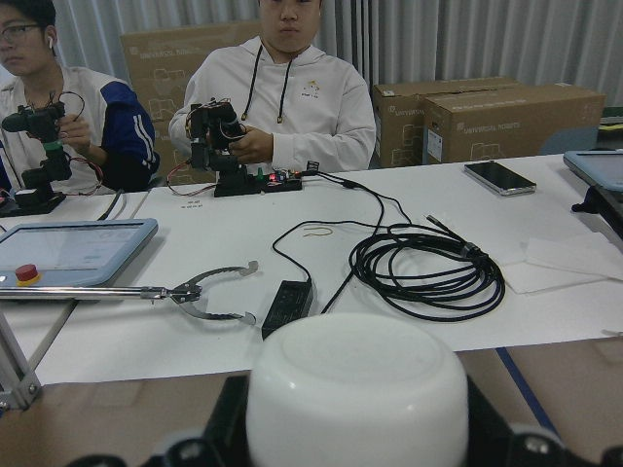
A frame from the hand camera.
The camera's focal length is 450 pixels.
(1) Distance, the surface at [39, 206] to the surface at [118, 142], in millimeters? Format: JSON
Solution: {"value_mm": 379}
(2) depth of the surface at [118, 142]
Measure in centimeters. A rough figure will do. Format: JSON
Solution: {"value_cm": 131}
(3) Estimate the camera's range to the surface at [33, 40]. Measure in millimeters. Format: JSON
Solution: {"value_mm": 1153}
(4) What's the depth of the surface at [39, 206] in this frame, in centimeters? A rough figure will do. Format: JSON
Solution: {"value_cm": 100}
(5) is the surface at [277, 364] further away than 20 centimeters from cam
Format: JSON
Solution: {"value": false}
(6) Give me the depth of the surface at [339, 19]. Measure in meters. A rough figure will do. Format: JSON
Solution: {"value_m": 2.98}
